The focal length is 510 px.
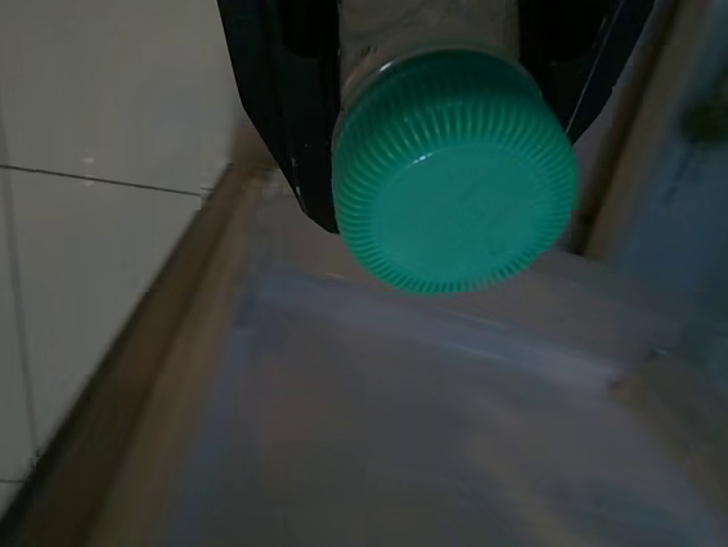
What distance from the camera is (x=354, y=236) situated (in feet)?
0.227

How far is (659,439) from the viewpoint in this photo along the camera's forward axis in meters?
0.435

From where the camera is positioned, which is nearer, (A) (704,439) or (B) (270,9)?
(B) (270,9)

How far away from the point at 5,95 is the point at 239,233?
0.480 m

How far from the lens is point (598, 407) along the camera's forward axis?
44.6cm

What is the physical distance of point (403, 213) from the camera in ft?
0.217

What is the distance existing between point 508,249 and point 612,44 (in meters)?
0.031

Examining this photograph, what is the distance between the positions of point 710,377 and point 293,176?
47.3 centimetres

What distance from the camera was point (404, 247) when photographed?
2.77 inches

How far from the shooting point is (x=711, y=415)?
416 mm

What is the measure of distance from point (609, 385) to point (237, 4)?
50.6cm

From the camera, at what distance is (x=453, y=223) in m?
0.068

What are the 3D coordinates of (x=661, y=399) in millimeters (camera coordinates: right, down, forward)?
(268, 114, 453)

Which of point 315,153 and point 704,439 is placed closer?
point 315,153

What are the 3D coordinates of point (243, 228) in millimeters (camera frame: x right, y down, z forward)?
(-87, -32, 369)

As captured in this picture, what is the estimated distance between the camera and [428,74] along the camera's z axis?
0.206ft

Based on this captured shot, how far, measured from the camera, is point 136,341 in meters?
0.248

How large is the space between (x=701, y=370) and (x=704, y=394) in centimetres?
2.1

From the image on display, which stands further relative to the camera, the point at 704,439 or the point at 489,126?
the point at 704,439

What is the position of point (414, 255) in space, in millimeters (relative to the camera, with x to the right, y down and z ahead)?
(7, -2, 71)
